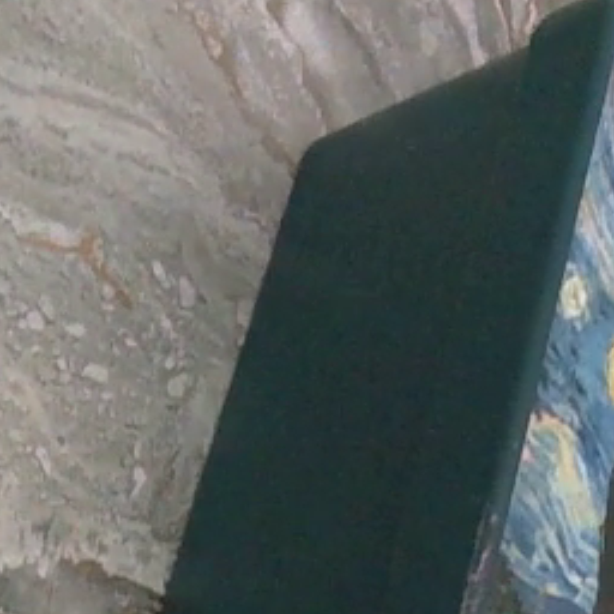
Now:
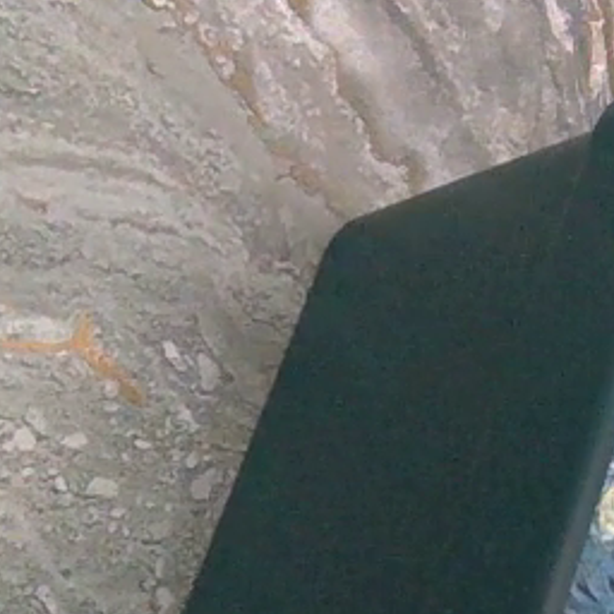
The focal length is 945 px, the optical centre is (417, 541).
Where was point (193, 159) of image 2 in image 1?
[185, 116]
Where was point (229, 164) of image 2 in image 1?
[213, 125]
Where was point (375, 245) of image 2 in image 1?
[334, 197]
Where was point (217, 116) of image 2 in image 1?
[206, 86]
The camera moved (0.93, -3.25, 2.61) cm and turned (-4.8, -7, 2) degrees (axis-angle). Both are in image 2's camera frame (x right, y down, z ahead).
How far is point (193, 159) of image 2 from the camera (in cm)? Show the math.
Match in image 1: (185, 116)
Lens distortion: small
Corrected for the turn = (185, 116) rotated by (4.8, 7, -2) degrees = (281, 35)
Shift in y = 35 - 159 = -124 px
Pixels from centre = 35 - 541 = -506 px
Depth = (focal length * move down - pixels from centre * move ahead) / shift = (945 * (-3.25) - (-506) * 2.61) / (-124) = (-3071.25 - (-1320.66)) / (-124) = -1750.59 / (-124) = 14.1 cm
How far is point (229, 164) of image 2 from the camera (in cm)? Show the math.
Match in image 1: (213, 125)
Lens distortion: small
Corrected for the turn = (213, 125) rotated by (4.8, 7, -2) degrees = (310, 42)
Shift in y = 42 - 164 = -122 px
Pixels from centre = 42 - 541 = -499 px
Depth = (focal length * move down - pixels from centre * move ahead) / shift = (945 * (-3.25) - (-499) * 2.61) / (-122) = (-3071.25 - (-1302.39)) / (-122) = -1768.86 / (-122) = 14.5 cm
